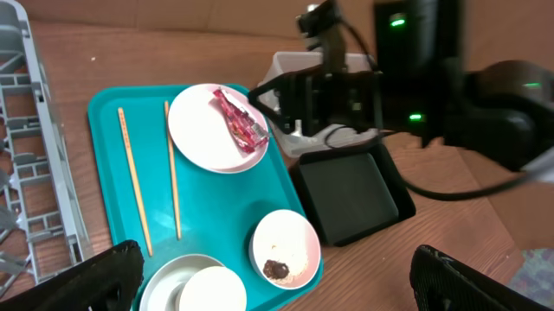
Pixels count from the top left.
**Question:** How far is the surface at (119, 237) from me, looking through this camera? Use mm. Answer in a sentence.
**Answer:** The surface at (119, 237) appears at a camera distance of 373 mm.

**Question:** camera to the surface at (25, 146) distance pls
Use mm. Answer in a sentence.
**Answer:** The distance from the camera to the surface at (25, 146) is 371 mm.

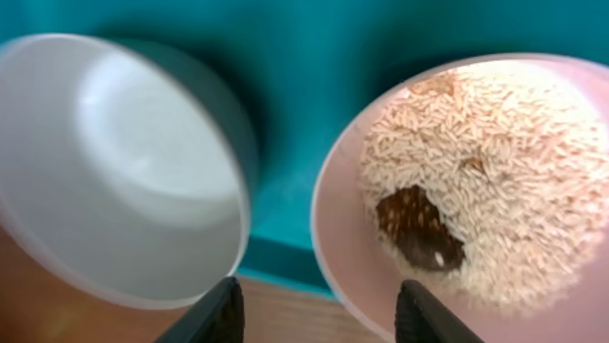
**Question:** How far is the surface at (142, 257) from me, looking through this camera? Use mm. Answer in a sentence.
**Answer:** The surface at (142, 257) appears at a camera distance of 207 mm.

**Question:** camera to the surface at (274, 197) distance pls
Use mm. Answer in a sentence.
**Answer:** The distance from the camera to the surface at (274, 197) is 206 mm.

